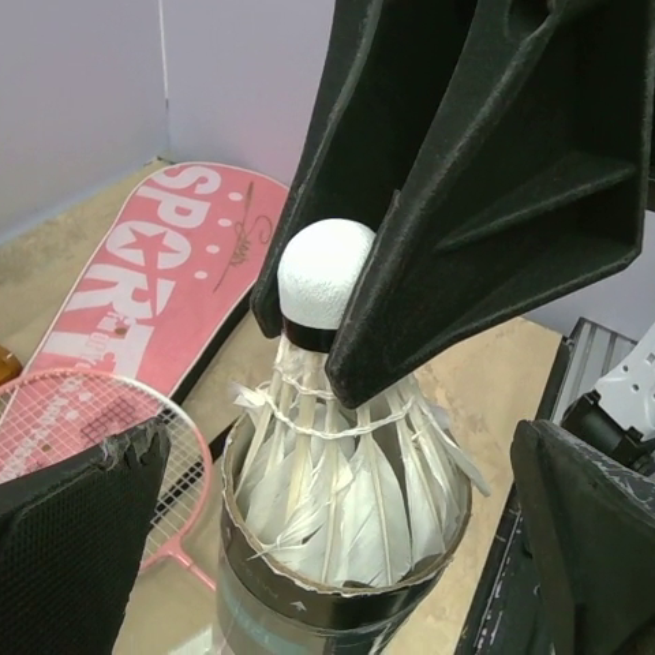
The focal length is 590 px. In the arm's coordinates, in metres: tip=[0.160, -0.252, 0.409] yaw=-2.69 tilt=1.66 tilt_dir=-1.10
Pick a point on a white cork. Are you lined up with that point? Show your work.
White cork: at (325, 255)
Spot straight below the gripper: (353, 432)
Gap right in the image ≈ -0.012 m
Gap up in the image ≈ 0.009 m
Image right, in the arm's axes = (cos(yaw), sin(yaw)) = (cos(-2.69), sin(-2.69)) = (-0.900, -0.436)
Image up, in the arm's axes = (-sin(yaw), cos(yaw)) = (0.436, -0.900)
Move = gap right · image right + gap up · image up = -0.012 · (-0.900, -0.436) + 0.009 · (0.436, -0.900) = (0.015, -0.003) m
New position = tip + move = (0.160, -0.252) + (0.015, -0.003) = (0.175, -0.255) m
Length of the move = √(0.015² + (-0.003)²) = 0.015 m
Lined up (within 0.02 m)? 0.015 < 0.02, so yes
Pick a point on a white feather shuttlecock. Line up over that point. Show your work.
White feather shuttlecock: at (352, 498)
Spot straight below the gripper: (353, 432)
Gap right in the image ≈ 0.001 m
Gap up in the image ≈ -0.019 m
Image right, in the arm's axes = (cos(yaw), sin(yaw)) = (cos(-2.69), sin(-2.69)) = (-0.900, -0.436)
Image up, in the arm's axes = (-sin(yaw), cos(yaw)) = (0.436, -0.900)
Move = gap right · image right + gap up · image up = 0.001 · (-0.900, -0.436) + (-0.019) · (0.436, -0.900) = (-0.009, 0.017) m
New position = tip + move = (0.160, -0.252) + (-0.009, 0.017) = (0.151, -0.235) m
Length of the move = √((-0.009)² + 0.017²) = 0.019 m
Lined up before the move (within 0.02 m)? 0.019 < 0.02, so yes
